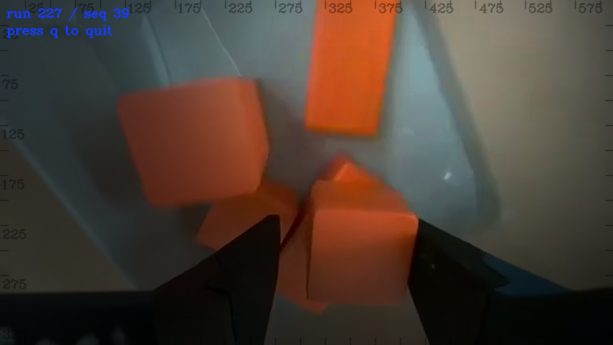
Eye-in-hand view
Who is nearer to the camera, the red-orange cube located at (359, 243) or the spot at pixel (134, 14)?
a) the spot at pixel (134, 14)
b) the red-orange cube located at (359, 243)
b
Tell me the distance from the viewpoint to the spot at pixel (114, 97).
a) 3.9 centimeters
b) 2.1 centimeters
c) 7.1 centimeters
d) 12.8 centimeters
d
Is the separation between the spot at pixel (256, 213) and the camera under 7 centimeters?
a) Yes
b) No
b
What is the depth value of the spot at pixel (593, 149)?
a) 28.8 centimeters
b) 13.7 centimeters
b
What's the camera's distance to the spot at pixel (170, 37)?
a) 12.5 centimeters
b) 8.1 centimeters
a
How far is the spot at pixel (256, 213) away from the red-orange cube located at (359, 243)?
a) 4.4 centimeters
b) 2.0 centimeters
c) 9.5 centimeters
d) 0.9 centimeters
a
